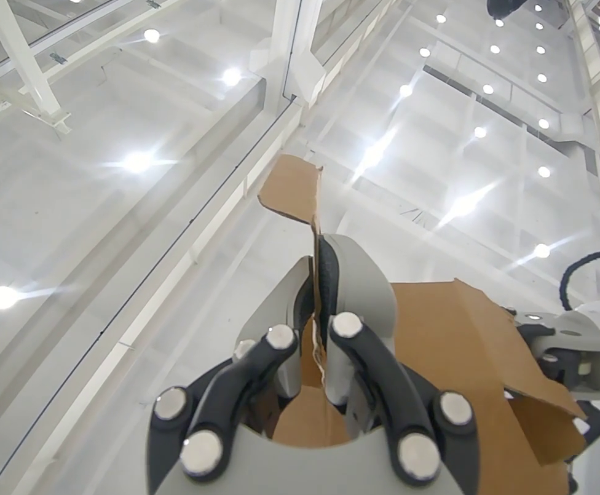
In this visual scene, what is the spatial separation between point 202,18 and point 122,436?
6685 mm

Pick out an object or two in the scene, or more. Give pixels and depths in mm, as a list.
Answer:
- carton (445, 362): 137 mm

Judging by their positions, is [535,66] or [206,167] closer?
[206,167]

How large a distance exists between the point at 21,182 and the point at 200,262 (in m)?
2.487

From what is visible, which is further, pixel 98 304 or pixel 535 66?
pixel 535 66

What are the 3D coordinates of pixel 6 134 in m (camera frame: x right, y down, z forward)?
(-3.922, -1.512, 3.678)

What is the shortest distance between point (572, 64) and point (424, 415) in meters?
9.210

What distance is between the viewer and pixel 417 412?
0.064 meters

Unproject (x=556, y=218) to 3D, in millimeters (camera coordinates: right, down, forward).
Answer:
(4327, -499, 4740)

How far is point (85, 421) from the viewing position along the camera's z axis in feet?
10.844

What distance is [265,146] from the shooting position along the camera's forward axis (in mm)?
4549

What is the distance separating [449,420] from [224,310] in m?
4.232

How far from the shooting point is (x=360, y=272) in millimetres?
100

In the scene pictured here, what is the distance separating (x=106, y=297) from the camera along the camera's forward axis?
3700mm

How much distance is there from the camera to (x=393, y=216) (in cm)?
468.0

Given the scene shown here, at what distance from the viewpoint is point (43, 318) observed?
343.7 cm

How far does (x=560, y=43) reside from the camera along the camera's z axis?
6044 millimetres

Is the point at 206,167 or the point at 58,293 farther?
the point at 206,167
